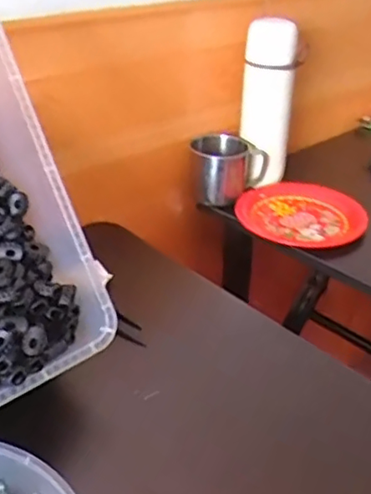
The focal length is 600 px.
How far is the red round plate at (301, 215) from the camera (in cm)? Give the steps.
Endpoints: (235, 204), (368, 226)
True size ≈ 18.3 cm
Size in pixels = √((368 − 235)² + (226 − 204)²) = 135 px
Distance from the camera = focal length × true size ÷ size in pixels = 600 × 18.3 ÷ 135 = 81.3 cm
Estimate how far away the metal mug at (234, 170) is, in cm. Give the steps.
Endpoints: (191, 163), (268, 163)
True size ≈ 10.8 cm
Size in pixels = 268 − 191 = 77 px
Distance from the camera = focal length × true size ÷ size in pixels = 600 × 10.8 ÷ 77 = 84.2 cm
